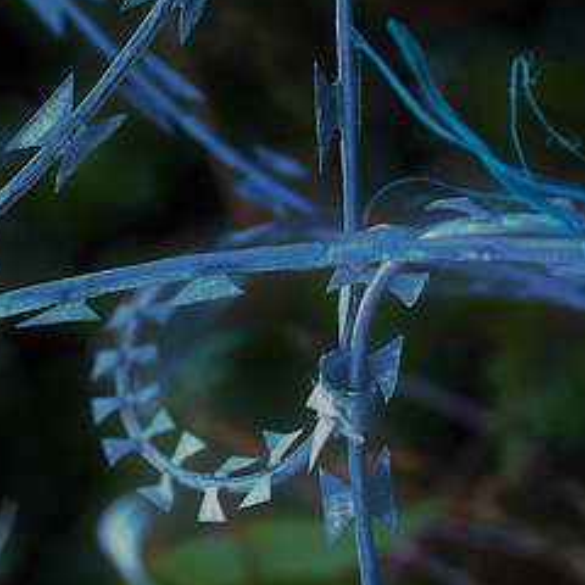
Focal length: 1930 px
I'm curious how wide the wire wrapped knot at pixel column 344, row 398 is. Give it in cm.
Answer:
1.4
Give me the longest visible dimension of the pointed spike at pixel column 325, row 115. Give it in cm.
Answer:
2.2
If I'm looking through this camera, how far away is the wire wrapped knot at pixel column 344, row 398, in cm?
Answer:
39.4
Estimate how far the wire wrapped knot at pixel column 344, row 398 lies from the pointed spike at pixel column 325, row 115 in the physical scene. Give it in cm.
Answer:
5.8
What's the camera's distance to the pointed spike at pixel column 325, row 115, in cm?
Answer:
39.9
